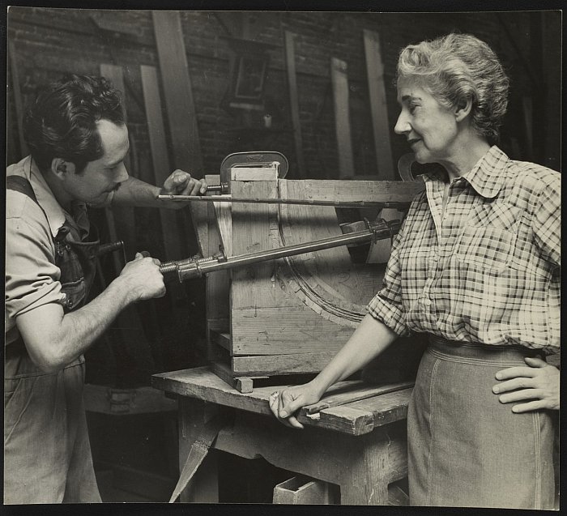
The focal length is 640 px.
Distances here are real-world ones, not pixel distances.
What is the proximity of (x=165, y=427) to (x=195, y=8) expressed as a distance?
50.1 inches

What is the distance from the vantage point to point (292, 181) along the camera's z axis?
190 centimetres

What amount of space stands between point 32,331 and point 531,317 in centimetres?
130

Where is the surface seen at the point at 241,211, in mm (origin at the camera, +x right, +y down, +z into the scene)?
(-122, -138, 1878)

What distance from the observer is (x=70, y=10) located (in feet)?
6.15

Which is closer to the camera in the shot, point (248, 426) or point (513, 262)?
point (513, 262)

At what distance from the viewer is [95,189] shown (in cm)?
192

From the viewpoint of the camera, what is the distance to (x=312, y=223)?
1907 mm

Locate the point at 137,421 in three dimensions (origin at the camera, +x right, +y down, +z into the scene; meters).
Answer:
(-0.45, 0.50, 1.95)

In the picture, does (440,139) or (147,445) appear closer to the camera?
(440,139)

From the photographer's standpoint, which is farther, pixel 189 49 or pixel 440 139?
pixel 189 49

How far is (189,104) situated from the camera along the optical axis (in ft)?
6.42

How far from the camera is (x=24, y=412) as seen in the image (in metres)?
1.87

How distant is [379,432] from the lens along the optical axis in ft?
5.60

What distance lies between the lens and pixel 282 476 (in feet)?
6.32

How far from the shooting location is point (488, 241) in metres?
1.56

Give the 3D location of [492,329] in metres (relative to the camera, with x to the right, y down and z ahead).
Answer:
(0.51, 0.17, 1.55)

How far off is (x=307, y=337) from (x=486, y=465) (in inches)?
23.0

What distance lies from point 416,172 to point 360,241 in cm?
30

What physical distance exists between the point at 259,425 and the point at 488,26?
1.32 m

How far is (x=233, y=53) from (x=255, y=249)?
1.94 ft
